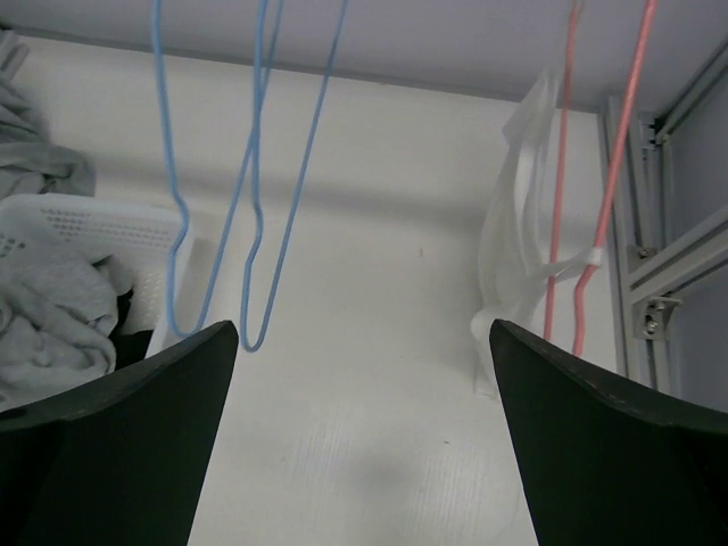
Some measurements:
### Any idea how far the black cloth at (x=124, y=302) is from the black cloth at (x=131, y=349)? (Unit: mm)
78 mm

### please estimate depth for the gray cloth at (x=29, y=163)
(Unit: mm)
615 mm

